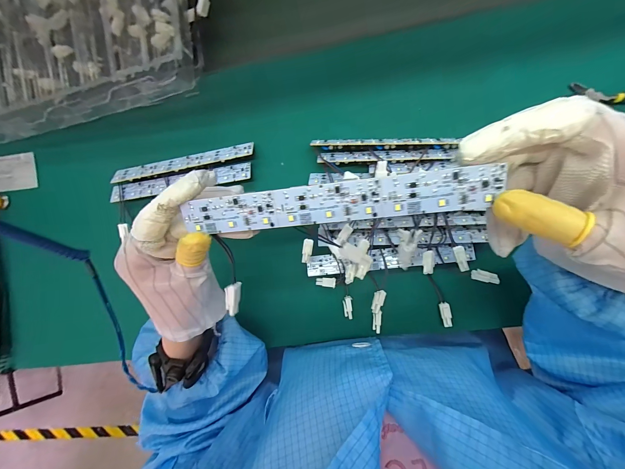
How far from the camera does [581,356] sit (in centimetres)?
25.1

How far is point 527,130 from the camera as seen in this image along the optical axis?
124 mm

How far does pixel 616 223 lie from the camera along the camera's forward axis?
0.395 feet

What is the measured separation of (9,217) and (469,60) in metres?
0.75

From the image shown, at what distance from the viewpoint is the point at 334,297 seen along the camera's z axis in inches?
12.80

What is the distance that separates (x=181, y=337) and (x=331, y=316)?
17.1 centimetres

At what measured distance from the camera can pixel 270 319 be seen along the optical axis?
0.32m

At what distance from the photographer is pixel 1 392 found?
4.269ft

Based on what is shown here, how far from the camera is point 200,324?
22.2 centimetres

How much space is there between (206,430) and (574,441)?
1.123ft

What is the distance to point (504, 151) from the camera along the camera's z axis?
13.1 centimetres

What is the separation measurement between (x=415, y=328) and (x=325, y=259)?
6.01 inches

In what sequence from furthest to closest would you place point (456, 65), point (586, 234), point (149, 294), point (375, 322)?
point (456, 65), point (375, 322), point (149, 294), point (586, 234)

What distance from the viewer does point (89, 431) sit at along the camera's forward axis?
4.039 ft

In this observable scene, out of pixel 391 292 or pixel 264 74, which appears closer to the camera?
pixel 391 292

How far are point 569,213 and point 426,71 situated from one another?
17.72 inches

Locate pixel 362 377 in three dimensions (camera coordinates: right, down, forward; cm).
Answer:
(4.1, 11.8, 21.8)

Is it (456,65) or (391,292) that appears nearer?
(391,292)

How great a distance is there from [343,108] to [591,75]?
1.390 ft

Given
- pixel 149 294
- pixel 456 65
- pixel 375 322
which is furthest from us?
pixel 456 65

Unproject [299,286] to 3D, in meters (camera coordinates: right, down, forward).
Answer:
(-0.016, 0.065, 0.325)

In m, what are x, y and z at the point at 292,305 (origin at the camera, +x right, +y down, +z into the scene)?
(-0.025, 0.087, 0.324)

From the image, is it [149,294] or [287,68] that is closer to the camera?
[149,294]
